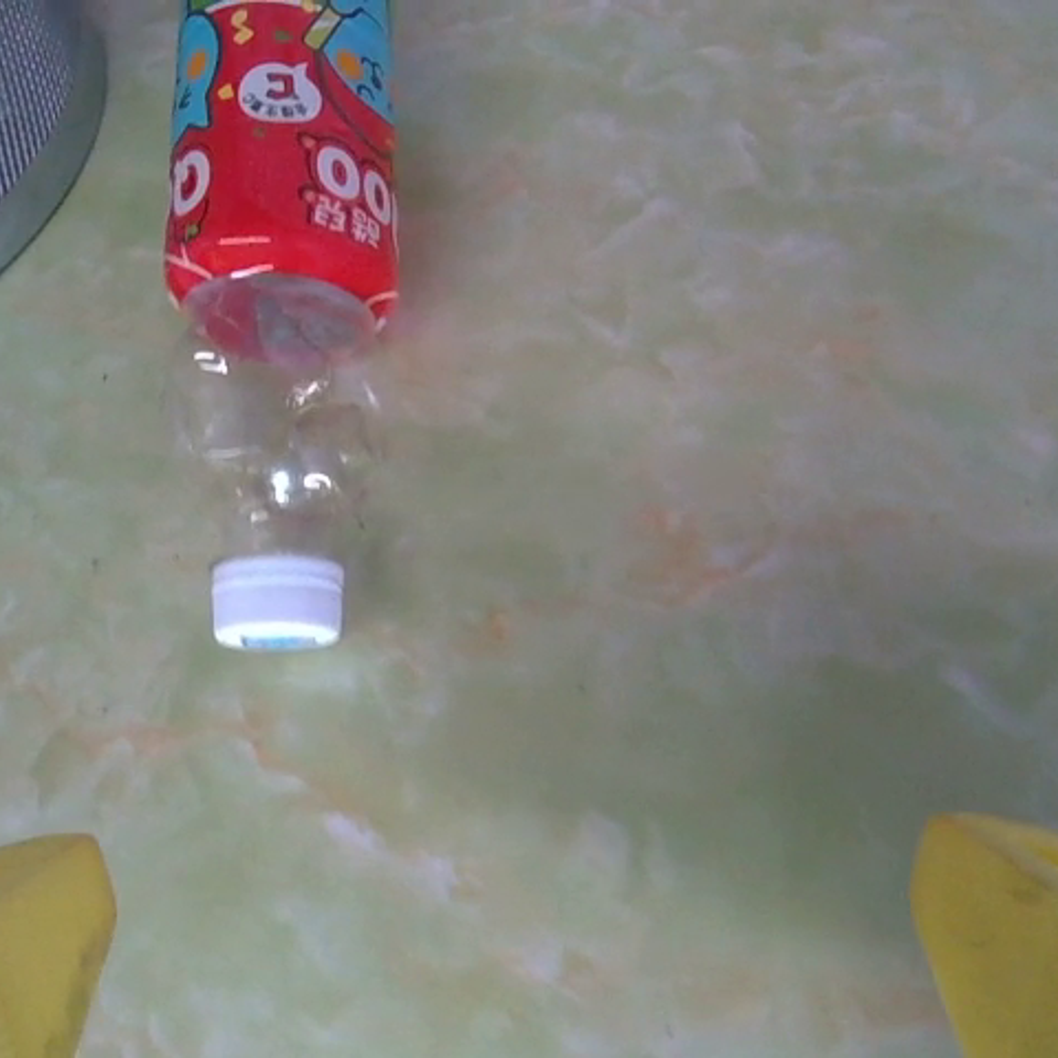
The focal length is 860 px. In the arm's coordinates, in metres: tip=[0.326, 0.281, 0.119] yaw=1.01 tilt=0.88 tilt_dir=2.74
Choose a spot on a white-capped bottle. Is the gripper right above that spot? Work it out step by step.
White-capped bottle: at (285, 265)
Going straight down, the gripper lands at: (606, 895)
Offset right in the picture ≈ -0.061 m
Offset up in the picture ≈ 0.138 m
Picture right, in the arm's axes = (cos(yaw), sin(yaw)) = (cos(1.01), sin(1.01)) = (0.532, 0.847)
Picture up, in the arm's axes = (-sin(yaw), cos(yaw)) = (-0.847, 0.532)
Move = offset right × picture right + offset up × picture up = -0.061 × (0.532, 0.847) + 0.138 × (-0.847, 0.532) = (-0.149, 0.022) m
New position = tip + move = (0.326, 0.281) + (-0.149, 0.022) = (0.177, 0.303) m
Distance to move = √((-0.149)² + 0.022²) = 0.151 m
Lined up (within 0.02 m)? 0.151 ≥ 0.02, so no
